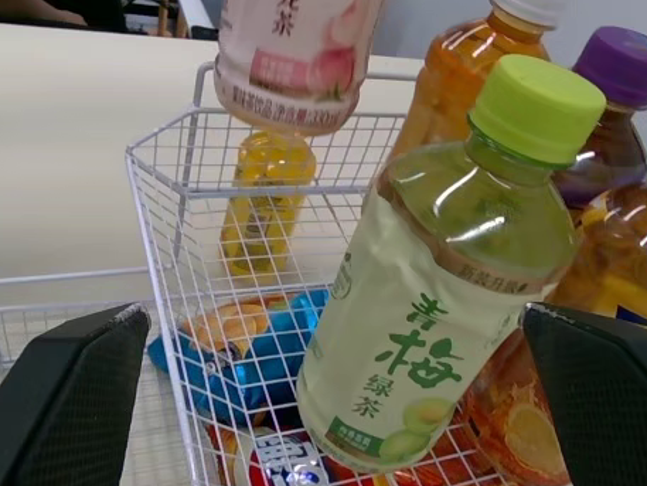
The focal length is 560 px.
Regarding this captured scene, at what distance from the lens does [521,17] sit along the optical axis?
0.24 metres

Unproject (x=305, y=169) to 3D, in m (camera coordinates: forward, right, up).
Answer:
(0.404, -0.014, 0.053)

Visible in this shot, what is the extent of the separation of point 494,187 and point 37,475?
0.429 feet

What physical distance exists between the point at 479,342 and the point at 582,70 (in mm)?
110

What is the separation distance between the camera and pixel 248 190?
1.064 feet

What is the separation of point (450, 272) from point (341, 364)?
0.06 meters

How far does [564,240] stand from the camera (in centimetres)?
15.9

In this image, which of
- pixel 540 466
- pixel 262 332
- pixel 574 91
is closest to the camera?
pixel 574 91

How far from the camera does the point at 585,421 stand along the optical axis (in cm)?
8.2

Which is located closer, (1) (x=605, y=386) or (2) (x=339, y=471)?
(1) (x=605, y=386)

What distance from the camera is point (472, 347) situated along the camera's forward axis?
16.7cm

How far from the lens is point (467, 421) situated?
0.24 m

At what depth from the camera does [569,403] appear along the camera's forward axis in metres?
0.09

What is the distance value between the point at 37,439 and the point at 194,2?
120.1cm

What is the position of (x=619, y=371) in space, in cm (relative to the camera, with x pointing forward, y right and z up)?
(7.5, 3.9, -1.7)

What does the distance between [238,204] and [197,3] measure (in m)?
0.87

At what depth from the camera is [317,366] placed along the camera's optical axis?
0.681ft

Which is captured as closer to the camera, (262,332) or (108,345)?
(108,345)

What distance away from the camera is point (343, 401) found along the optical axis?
7.75 inches

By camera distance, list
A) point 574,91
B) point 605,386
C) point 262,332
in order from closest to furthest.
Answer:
point 605,386 < point 574,91 < point 262,332

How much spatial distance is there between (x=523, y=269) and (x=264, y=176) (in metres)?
0.27

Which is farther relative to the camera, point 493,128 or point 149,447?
point 149,447

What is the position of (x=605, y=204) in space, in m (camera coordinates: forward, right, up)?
(0.186, 0.092, 0.012)
